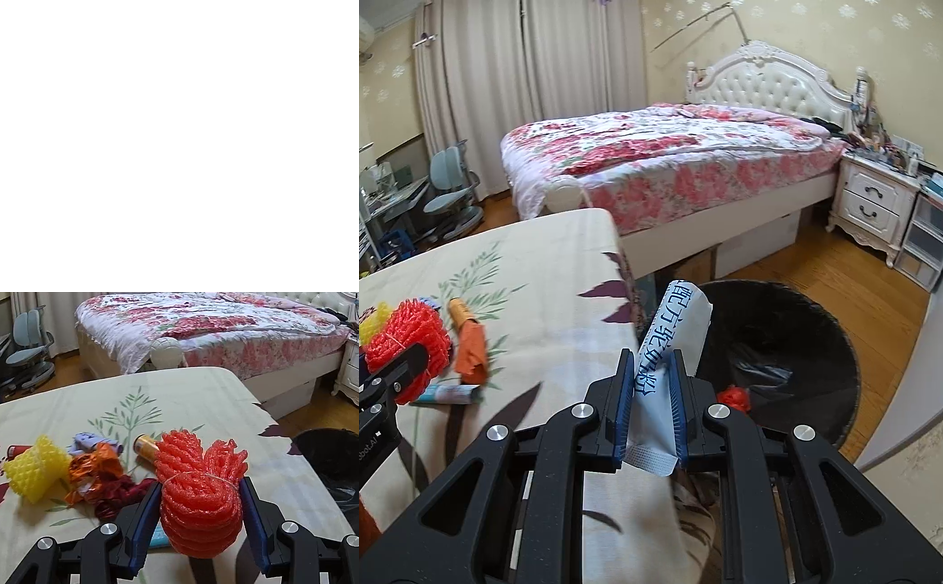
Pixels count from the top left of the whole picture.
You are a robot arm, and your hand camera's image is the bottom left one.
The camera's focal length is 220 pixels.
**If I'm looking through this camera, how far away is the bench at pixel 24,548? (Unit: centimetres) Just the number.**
15.4

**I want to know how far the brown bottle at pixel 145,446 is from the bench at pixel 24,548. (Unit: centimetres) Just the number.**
16.5

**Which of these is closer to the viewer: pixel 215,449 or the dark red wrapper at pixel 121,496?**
pixel 215,449

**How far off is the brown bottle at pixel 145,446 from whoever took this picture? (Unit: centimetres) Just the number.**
22.7

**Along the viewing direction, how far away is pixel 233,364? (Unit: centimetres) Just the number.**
78.9

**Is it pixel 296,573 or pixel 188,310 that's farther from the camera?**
pixel 188,310

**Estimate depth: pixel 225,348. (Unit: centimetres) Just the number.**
72.8

